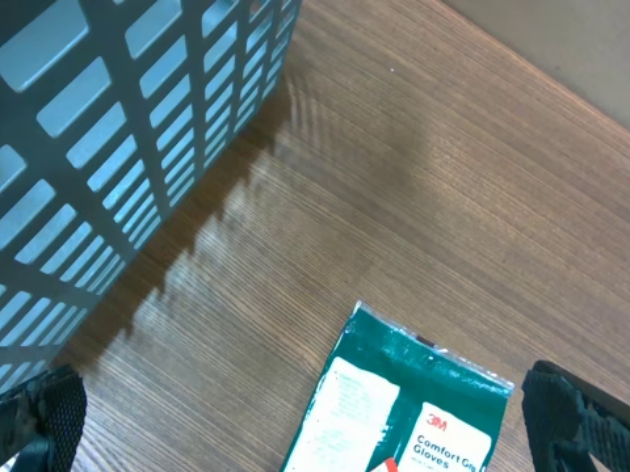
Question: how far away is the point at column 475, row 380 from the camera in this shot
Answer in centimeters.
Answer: 32.7 centimeters

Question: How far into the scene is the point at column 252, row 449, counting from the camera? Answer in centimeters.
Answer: 29.4 centimeters

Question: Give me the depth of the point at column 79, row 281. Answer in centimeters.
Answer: 21.7 centimeters

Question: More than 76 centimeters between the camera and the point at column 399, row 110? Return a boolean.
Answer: False

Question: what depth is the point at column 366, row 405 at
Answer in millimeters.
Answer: 301 millimeters

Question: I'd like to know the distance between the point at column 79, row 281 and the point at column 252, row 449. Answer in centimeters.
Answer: 16.6 centimeters

